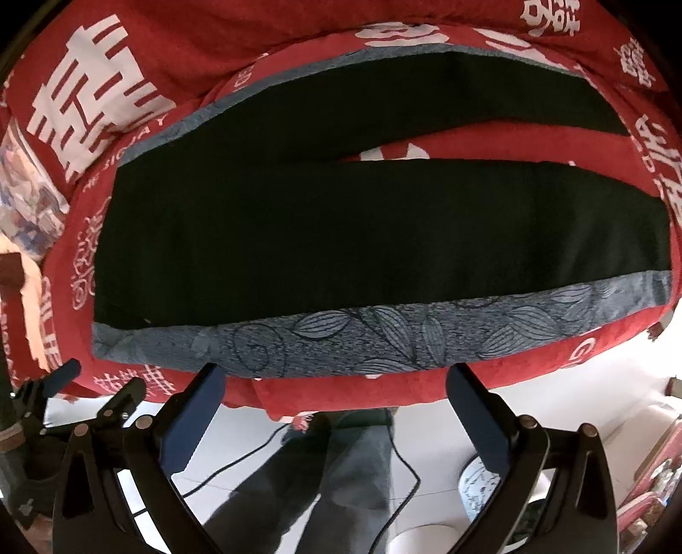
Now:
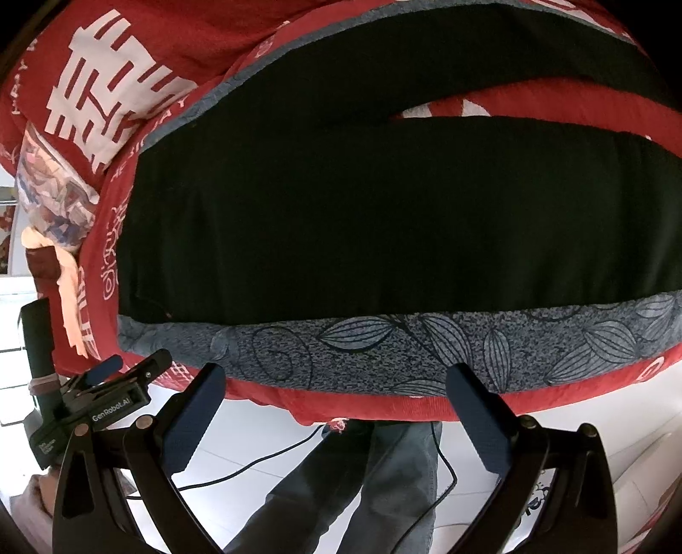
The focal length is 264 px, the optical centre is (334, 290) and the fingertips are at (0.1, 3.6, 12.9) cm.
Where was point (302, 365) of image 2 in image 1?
[277, 355]
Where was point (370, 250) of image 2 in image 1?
[332, 259]
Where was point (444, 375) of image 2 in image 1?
[394, 354]
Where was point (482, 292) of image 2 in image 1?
[418, 287]
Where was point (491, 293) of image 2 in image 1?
[425, 288]
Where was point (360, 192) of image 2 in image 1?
[324, 215]
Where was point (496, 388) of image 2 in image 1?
[436, 363]
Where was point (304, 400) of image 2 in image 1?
[275, 390]
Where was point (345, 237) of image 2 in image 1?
[313, 249]
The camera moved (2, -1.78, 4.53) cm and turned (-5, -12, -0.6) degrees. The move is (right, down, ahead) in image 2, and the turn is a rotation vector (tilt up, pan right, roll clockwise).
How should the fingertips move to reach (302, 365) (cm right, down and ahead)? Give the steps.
In image 1: (277, 355)
Lens distortion: small
Corrected for the turn = (277, 355) rotated by (5, 12, 0.6) degrees = (333, 329)
Shift in y = 329 - 365 = -36 px
Pixels from centre = 329 - 290 = 39 px
Depth = (focal length * move down - pixels from centre * move ahead) / shift = (264 * (-1.78) - 39 * 4.53) / (-36) = (-469.92 - 176.67) / (-36) = -646.59 / (-36) = 18.0 cm
Right of the camera ~ -2.3 cm
Down from the camera ~ 5.3 cm
From the fingertips = (right, down, depth) - fingertips = (-2.3, 5.3, 18.0) - (0.1, 3.6, 12.9) = (-2.4, 1.7, 5.1) cm
If I closed now, would that point be between the fingertips? no
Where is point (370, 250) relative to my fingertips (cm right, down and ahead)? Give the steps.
In image 1: (332, 259)
Lens distortion: small
Corrected for the turn = (332, 259) rotated by (5, 12, 0.6) degrees = (389, 235)
Shift in x = 389 - 370 = 19 px
Pixels from centre = 389 - 334 = 55 px
Depth = (focal length * move right - pixels from centre * move ahead) / shift = (264 * 2 - 55 * 4.53) / 19 = (528 - 249.15) / 19 = 278.85 / 19 = 14.7 cm
Right of the camera = (x - centre x) * depth / focal length = (370 - 334) * 14.7 / 264 = 2.0 cm
Down from the camera = (y - centre y) * depth / focal length = (250 - 290) * 14.7 / 264 = -2.2 cm
From the fingertips = (right, down, depth) - fingertips = (2.0, -2.2, 14.7) - (0.1, 3.6, 12.9) = (1.9, -5.8, 1.8) cm
If I closed now, would that point be between the fingertips? no
